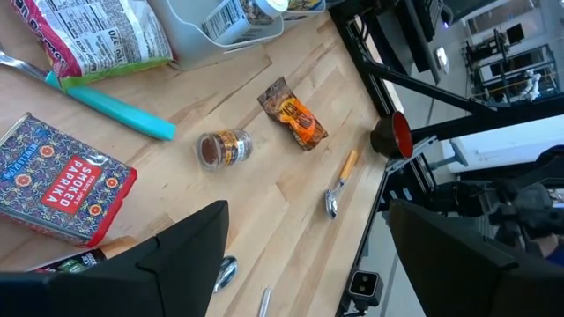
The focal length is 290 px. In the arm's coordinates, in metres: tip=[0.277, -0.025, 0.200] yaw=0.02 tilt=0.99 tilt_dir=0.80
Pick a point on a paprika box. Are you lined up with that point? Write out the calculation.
Paprika box: at (57, 180)
Spot straight below the gripper: (119, 228)
Offset right in the image ~ -0.056 m
Offset up in the image ~ 0.029 m
Image right, in the arm's axes = (cos(yaw), sin(yaw)) = (cos(0.02), sin(0.02)) = (1.000, 0.020)
Image up, in the arm's axes = (-sin(yaw), cos(yaw)) = (-0.020, 1.000)
Move = offset right * image right + offset up * image up = -0.056 * (1.000, 0.020) + 0.029 * (-0.020, 1.000) = (-0.057, 0.028) m
Target = tip + move = (0.277, -0.025) + (-0.057, 0.028) = (0.220, 0.003) m
Length of the move = sqrt((-0.057)**2 + 0.028**2) = 0.064 m
Lined up (within 0.02 m)? 0.064 >= 0.02, so no
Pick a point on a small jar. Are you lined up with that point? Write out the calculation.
Small jar: at (223, 147)
Spot straight below the gripper: (119, 228)
Offset right in the image ~ 0.078 m
Offset up in the image ~ 0.085 m
Image right, in the arm's axes = (cos(yaw), sin(yaw)) = (cos(0.02), sin(0.02)) = (1.000, 0.020)
Image up, in the arm's axes = (-sin(yaw), cos(yaw)) = (-0.020, 1.000)
Move = offset right * image right + offset up * image up = 0.078 * (1.000, 0.020) + 0.085 * (-0.020, 1.000) = (0.076, 0.087) m
Target = tip + move = (0.277, -0.025) + (0.076, 0.087) = (0.353, 0.062) m
Length of the move = sqrt(0.076**2 + 0.087**2) = 0.116 m
Lined up (within 0.02 m)? 0.116 >= 0.02, so no
